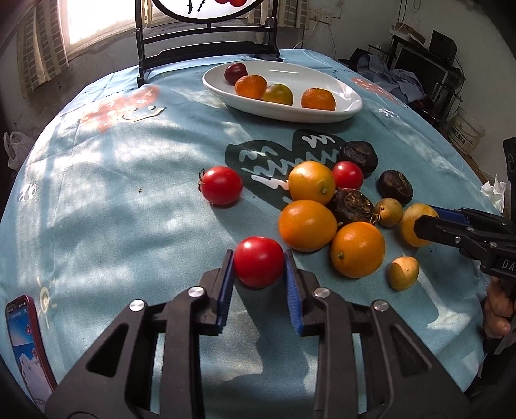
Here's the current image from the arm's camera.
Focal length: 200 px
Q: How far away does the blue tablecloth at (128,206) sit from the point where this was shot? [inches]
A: 5.6 inches.
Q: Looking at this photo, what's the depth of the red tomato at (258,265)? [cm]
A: 10.3 centimetres.
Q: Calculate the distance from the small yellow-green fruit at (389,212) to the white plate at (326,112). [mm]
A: 127 millimetres.
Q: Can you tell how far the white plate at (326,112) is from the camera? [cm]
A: 19.5 centimetres.
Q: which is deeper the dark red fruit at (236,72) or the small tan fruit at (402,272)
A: The dark red fruit.
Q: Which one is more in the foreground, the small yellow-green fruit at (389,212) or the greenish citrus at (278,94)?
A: The small yellow-green fruit.
